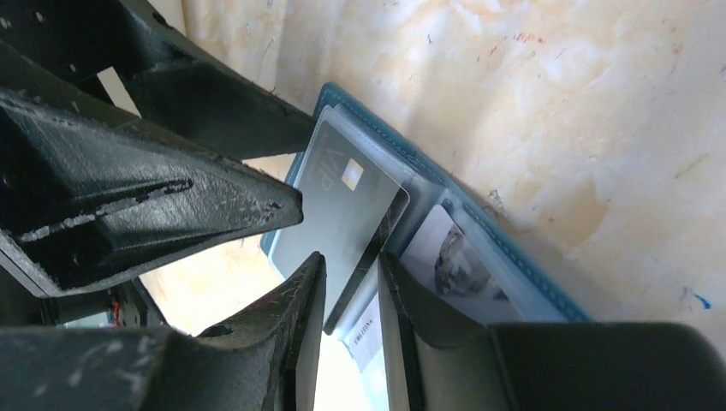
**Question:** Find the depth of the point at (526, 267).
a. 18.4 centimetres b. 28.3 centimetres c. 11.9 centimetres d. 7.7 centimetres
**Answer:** c

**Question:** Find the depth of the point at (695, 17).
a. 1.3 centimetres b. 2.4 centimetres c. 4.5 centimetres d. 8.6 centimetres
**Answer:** d

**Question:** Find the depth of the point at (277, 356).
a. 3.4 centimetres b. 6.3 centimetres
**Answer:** b

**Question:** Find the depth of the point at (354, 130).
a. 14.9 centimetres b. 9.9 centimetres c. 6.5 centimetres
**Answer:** a

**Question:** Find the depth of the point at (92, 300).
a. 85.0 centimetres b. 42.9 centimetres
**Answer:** b

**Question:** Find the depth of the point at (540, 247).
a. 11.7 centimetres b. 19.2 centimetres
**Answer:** a

